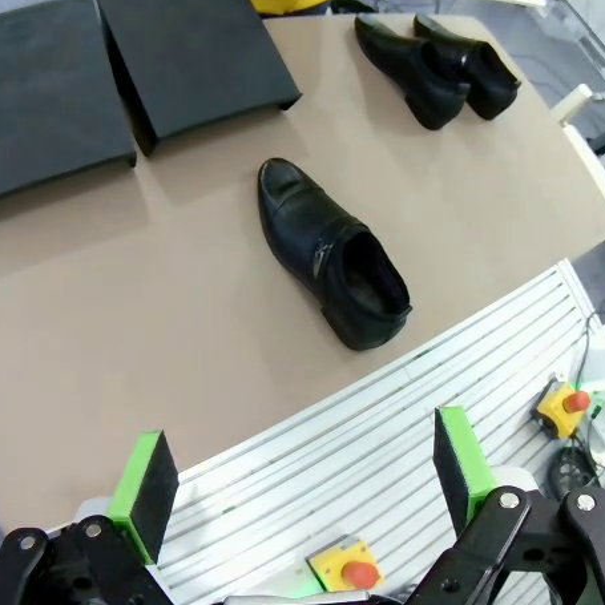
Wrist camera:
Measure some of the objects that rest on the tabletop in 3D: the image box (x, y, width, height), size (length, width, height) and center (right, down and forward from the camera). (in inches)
black leather shoe: [258, 158, 153, 193], [10.3, 3.4, 3.8], [0.9, -2.6, 22.2] in

